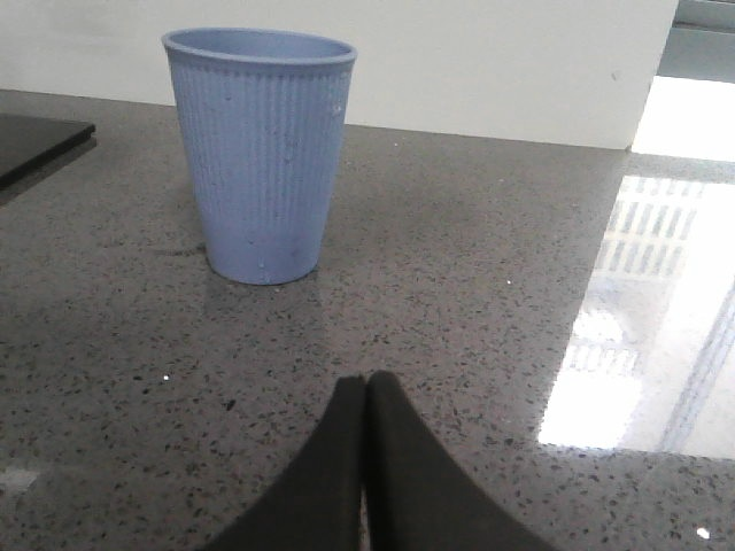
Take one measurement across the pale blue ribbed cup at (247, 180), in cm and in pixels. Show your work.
Real size ≈ 12.4 cm
Edges: (239, 280), (260, 30)
Size in the image = √((260 - 239)² + (280 - 30)²) = 251 px
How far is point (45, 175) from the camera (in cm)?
37.4
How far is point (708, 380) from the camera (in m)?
0.241
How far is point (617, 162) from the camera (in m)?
0.496
